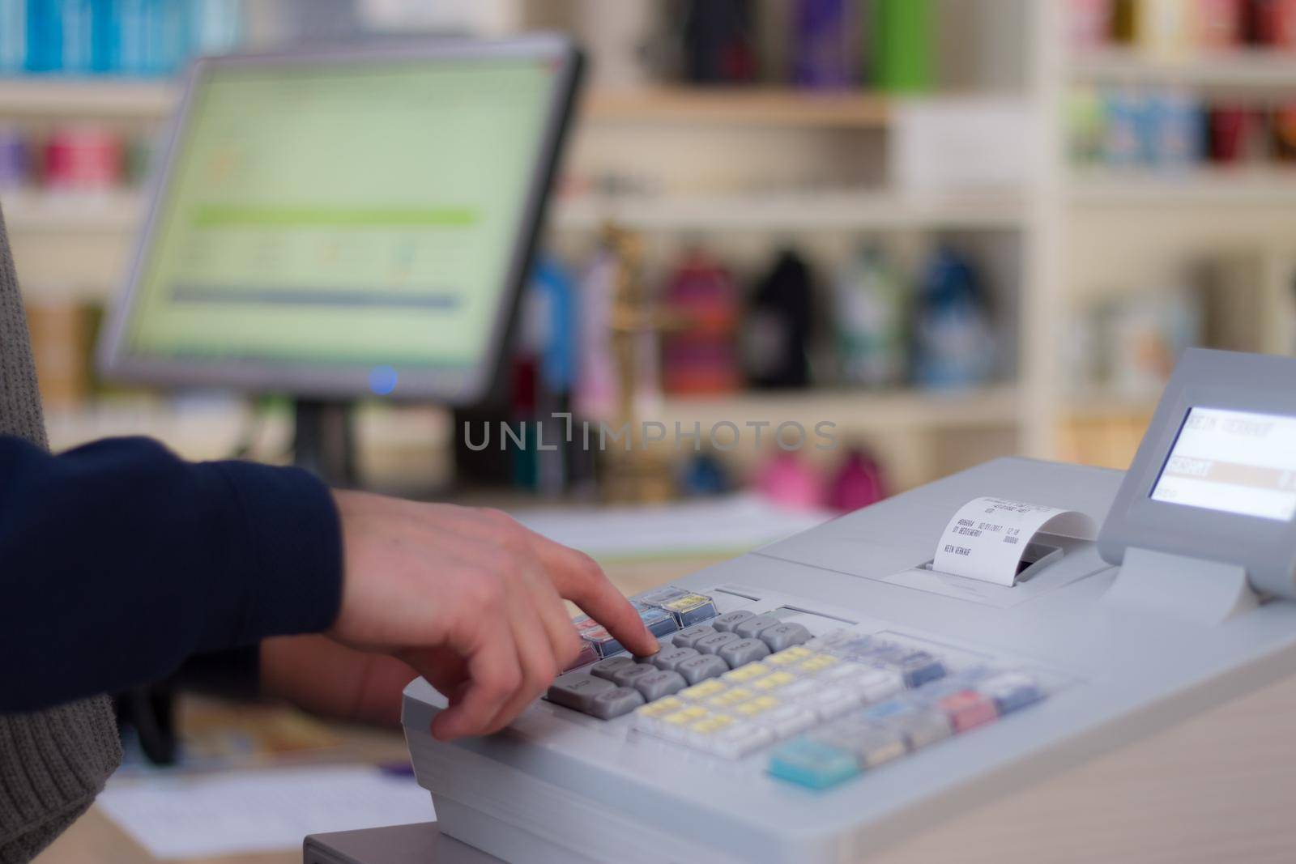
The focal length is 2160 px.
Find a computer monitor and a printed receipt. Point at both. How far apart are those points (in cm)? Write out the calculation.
Computer monitor: pixel (345, 218), depth ≈ 164.4 cm
Printed receipt: pixel (1001, 537), depth ≈ 108.4 cm
Gap in the image plane ≈ 46.2 cm
Depth gap = 164.4 − 108.4 = 56.0 cm
Total distance = √(gap in the image plane² + depth gap²) = √(46.2² + 56.0²) = 72.6 cm
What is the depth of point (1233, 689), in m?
1.027
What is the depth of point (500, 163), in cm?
160.0
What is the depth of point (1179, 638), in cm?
103.5
